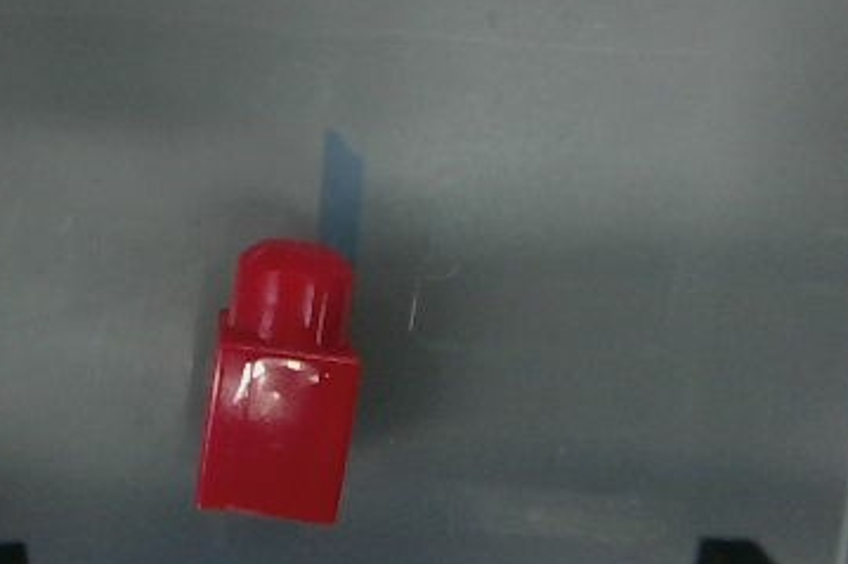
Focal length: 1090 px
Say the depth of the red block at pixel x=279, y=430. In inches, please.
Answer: 9.3 in
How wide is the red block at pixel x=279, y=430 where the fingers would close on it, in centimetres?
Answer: 3.1 cm
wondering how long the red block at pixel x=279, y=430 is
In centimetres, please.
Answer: 6.0 cm
